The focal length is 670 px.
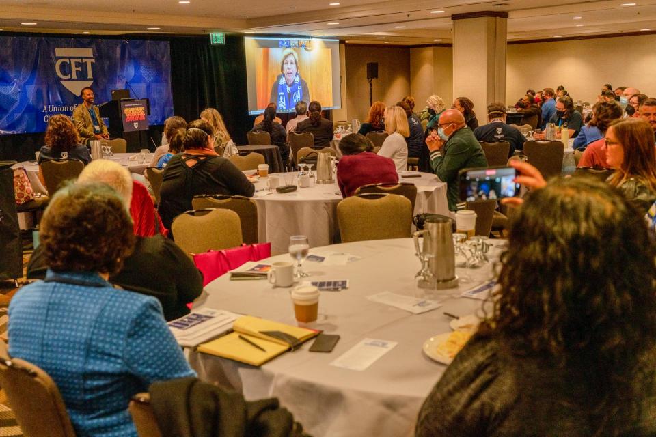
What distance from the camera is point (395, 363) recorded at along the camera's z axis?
6.63 feet

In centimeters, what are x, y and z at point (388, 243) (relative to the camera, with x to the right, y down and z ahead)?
(32, 13, 355)

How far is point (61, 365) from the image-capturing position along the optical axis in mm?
1786

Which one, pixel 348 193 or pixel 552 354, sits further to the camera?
pixel 348 193

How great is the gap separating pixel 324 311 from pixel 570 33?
1967 cm

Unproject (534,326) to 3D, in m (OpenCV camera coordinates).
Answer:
(0.38, 0.20, 1.25)

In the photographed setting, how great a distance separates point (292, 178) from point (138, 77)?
315 inches

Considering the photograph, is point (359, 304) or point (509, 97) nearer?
point (359, 304)

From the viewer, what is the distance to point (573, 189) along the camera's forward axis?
4.19 ft

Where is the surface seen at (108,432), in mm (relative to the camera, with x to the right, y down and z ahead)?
(-597, 583, 1834)

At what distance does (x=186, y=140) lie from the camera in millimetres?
5016

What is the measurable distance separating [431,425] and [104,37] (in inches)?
511

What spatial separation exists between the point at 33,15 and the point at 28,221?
13.0 ft

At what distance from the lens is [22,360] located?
1771 millimetres

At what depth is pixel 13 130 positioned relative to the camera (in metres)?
11.5

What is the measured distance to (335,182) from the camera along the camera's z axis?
245 inches

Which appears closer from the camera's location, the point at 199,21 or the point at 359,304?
the point at 359,304

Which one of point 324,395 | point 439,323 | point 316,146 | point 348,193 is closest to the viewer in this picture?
point 324,395

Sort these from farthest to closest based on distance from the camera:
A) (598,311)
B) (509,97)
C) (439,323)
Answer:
(509,97) > (439,323) > (598,311)

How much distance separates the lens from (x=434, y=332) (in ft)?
7.42

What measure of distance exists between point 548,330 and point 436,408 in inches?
10.9

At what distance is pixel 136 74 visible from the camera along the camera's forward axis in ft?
43.7

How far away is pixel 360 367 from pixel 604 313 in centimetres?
92
